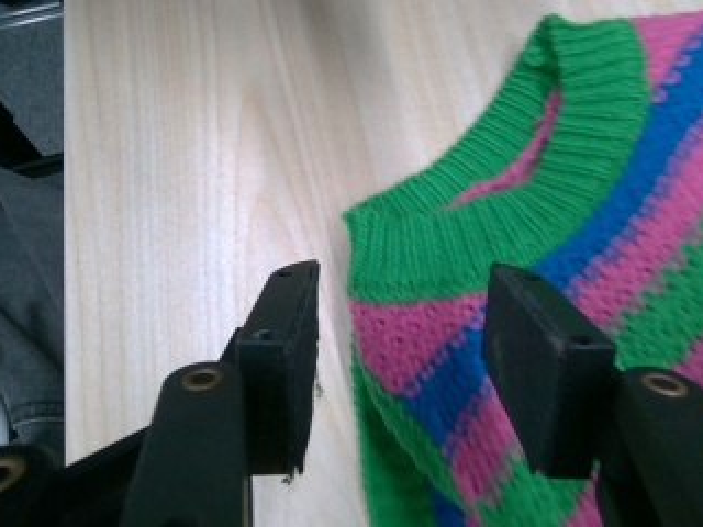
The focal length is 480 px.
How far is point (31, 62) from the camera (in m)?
1.010
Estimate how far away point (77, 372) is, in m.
0.145
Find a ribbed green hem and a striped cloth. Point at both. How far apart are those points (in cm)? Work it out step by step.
Ribbed green hem: at (429, 244), depth ≈ 13.8 cm
Striped cloth: at (625, 181), depth ≈ 12.8 cm
Difference across the image ≈ 5.4 cm
Depth difference = 13.8 - 12.8 = 1.0 cm
Distance = √(difference across the image² + depth difference²) = √(5.4² + 1.0²) = 5.5 cm
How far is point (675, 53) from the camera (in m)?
0.137
